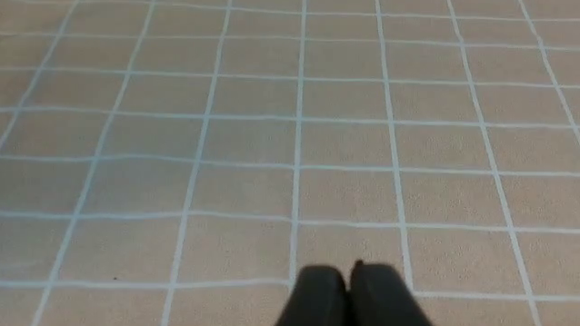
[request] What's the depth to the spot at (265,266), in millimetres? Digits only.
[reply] 335
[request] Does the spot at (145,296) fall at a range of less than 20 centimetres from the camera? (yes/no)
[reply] no
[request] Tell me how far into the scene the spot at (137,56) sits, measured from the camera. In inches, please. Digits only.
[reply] 18.2
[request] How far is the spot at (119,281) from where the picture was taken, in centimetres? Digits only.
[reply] 32.9
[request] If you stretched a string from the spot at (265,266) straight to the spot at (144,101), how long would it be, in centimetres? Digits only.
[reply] 13.5
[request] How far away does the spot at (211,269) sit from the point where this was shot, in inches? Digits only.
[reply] 13.2
